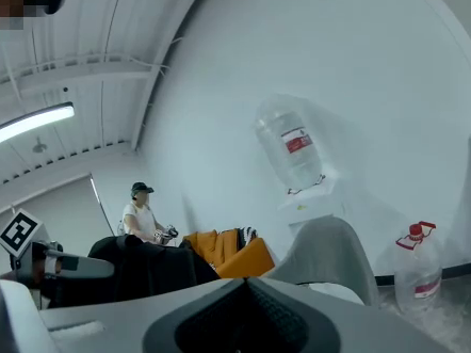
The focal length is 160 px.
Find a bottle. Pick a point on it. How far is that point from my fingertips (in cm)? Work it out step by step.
Where the fingertips would meet: pixel (239, 275), depth: about 10.7 cm
Bottle: pixel (282, 134), depth: about 72.9 cm
Forward = object depth - fingertip depth = 72.9 - 10.7 = 62.2 cm
Right of the fingertips: about 16.7 cm
Down from the fingertips: about -35.9 cm
Distance = sqrt(forward^2 + right^2 + down^2) = sqrt(62.2^2 + 16.7^2 + (-35.9)^2) = 73.7 cm
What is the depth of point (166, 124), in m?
1.801
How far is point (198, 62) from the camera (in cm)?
115.5
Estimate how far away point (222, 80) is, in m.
1.090
